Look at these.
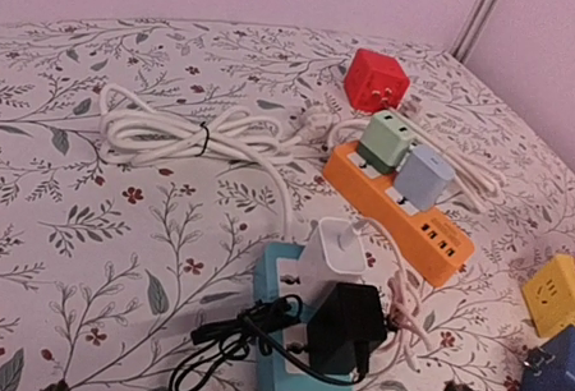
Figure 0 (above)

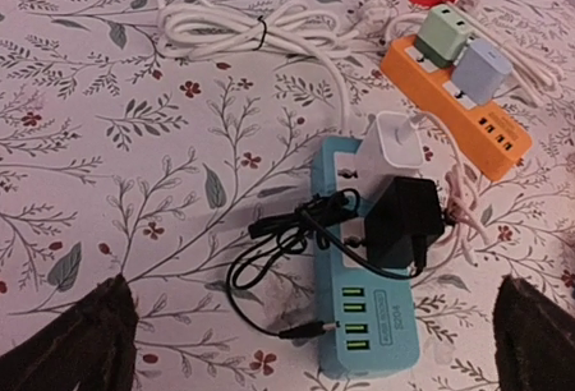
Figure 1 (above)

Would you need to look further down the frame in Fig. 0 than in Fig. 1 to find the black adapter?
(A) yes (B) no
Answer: (A)
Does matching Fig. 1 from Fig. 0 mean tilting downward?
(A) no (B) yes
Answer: (B)
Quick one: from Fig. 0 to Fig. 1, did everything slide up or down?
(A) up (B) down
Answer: (A)
